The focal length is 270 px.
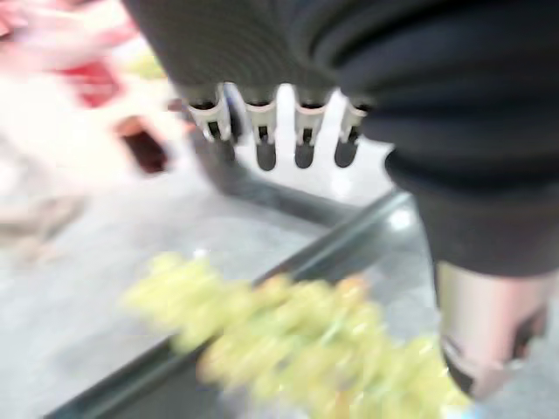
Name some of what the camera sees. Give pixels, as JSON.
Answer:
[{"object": "grapes", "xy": [298, 336]}]

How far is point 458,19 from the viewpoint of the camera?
3.9cm

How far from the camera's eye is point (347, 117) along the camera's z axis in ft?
0.427

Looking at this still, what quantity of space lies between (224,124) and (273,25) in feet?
0.211

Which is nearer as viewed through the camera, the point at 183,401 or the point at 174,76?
the point at 174,76

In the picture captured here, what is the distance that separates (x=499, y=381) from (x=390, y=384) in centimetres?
12.0

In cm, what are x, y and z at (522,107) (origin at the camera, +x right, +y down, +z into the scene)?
(3.6, -1.8, 4.2)

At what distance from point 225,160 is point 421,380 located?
7.23 inches

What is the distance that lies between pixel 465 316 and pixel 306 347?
142 mm

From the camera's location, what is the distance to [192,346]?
24.1 centimetres

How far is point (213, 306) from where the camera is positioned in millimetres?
206

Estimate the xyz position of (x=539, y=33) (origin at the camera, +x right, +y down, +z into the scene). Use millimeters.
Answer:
(32, -25, 34)

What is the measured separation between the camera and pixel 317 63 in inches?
2.54

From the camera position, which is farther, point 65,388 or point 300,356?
point 65,388

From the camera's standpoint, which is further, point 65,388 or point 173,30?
point 65,388

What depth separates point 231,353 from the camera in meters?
0.196

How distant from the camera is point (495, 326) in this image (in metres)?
0.064

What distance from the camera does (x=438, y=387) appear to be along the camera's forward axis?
0.567ft
